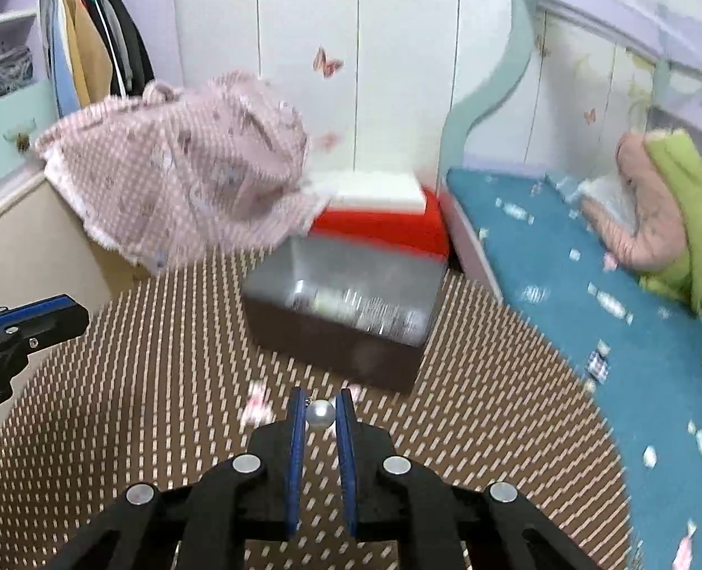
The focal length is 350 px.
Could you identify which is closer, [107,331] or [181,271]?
[107,331]

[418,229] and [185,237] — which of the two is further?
[418,229]

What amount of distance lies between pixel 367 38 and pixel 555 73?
0.836 metres

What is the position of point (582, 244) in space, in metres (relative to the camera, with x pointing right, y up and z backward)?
(0.832, 0.158, -1.029)

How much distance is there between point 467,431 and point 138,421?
0.260 m

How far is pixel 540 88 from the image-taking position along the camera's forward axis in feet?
3.876

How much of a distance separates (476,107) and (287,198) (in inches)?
35.14

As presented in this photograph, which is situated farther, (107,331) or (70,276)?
(70,276)

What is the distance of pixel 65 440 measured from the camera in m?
0.194

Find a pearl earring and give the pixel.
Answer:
(320, 414)

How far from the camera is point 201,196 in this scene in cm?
79.0

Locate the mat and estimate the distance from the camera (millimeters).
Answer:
[150, 396], 244 millimeters

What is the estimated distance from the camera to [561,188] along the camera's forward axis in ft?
4.388

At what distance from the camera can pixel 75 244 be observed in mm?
827

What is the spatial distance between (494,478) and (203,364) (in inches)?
9.93

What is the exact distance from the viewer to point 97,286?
95.9 cm

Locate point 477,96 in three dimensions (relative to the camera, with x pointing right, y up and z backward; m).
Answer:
(0.549, 0.802, -1.241)

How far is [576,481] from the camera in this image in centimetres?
19.0

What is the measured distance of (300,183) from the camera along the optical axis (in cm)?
126.0
